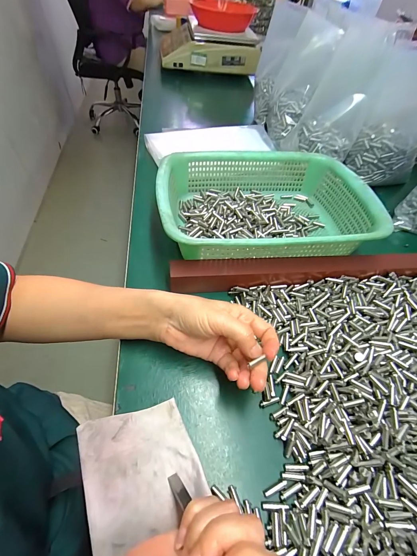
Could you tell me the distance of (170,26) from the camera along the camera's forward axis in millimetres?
1195

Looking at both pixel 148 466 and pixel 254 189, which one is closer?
pixel 148 466

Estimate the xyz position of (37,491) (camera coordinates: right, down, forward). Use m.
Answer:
(-0.147, 0.184, 0.225)

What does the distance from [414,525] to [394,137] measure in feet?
1.82

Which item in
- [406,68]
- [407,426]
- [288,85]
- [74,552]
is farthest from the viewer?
[288,85]

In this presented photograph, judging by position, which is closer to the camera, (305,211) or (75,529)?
(75,529)

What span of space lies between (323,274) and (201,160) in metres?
0.26

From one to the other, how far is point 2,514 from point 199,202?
0.41m

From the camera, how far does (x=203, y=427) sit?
0.25 m

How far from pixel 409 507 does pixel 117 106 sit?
2711mm

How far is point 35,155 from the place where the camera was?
137.1cm

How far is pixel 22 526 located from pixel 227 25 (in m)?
1.19

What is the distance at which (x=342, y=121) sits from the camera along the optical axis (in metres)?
0.50

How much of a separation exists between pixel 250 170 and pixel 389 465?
0.42 m

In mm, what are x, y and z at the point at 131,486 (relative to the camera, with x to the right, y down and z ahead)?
(-63, 169, 213)

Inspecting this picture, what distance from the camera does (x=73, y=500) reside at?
276mm

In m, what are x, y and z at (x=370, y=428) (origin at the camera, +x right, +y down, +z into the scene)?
(0.147, 0.136, 0.238)

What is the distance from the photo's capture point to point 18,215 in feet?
4.93

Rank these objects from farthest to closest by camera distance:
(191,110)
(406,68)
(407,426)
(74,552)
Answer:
(191,110) > (406,68) > (74,552) > (407,426)

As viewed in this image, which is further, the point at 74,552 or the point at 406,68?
the point at 406,68

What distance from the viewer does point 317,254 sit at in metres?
0.35

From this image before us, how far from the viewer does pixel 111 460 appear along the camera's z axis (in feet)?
0.73

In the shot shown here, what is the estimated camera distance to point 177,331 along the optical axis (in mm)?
254
